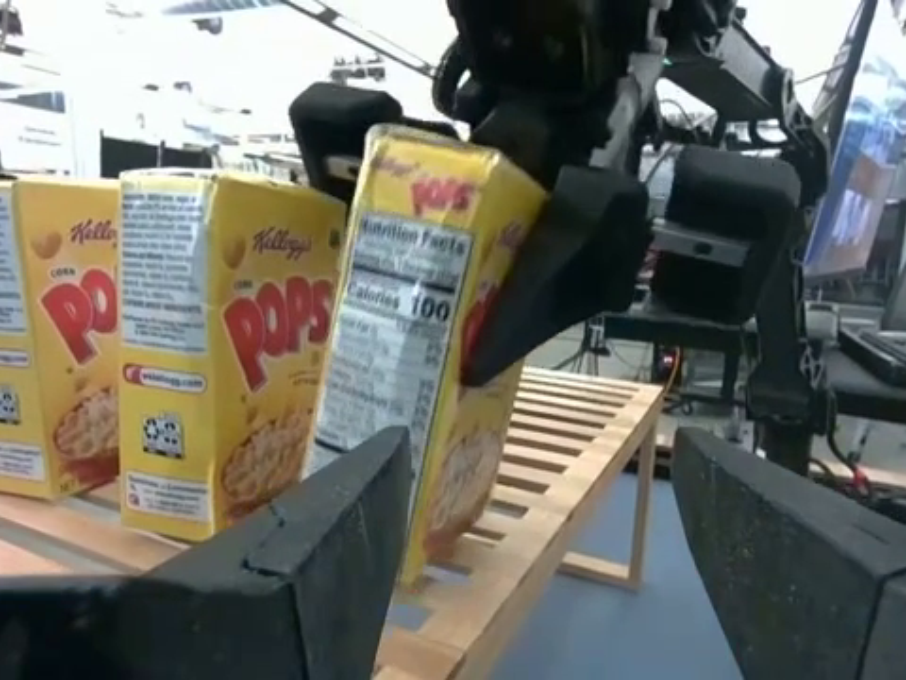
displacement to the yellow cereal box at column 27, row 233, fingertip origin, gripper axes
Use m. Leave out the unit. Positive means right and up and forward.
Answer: (-0.173, 0.020, 0.117)
